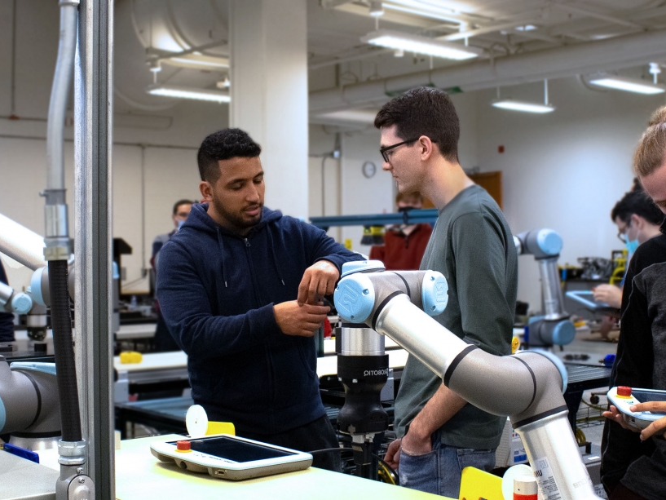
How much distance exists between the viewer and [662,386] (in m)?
1.51

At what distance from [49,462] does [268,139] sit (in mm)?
4581

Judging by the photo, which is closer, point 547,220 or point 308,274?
point 308,274

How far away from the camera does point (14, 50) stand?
7.98 m

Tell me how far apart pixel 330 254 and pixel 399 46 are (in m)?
4.64

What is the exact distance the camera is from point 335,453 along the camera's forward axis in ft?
5.75

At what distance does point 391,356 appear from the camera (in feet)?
8.37

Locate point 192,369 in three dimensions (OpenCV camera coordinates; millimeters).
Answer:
(-309, 262, 2025)

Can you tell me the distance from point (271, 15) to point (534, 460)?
5.31 metres

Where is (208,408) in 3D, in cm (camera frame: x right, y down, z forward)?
(-27, 34, 200)

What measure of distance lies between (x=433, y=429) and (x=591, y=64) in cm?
600

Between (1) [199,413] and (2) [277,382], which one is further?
(2) [277,382]

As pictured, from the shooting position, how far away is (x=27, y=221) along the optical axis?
774 cm

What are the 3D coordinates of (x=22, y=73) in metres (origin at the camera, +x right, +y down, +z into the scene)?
(-2.76, -1.57, 8.10)

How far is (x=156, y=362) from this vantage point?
428 centimetres

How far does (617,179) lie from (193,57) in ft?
16.7

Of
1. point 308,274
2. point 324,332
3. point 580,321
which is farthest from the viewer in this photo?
point 580,321

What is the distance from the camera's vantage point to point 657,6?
7.27 m

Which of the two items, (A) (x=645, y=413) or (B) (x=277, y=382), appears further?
(B) (x=277, y=382)

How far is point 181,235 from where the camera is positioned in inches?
81.4

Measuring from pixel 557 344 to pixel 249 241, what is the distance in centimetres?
259

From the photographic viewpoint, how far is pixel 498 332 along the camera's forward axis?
1693mm

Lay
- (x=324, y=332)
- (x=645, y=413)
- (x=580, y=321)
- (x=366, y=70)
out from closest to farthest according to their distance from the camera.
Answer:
(x=645, y=413), (x=324, y=332), (x=580, y=321), (x=366, y=70)
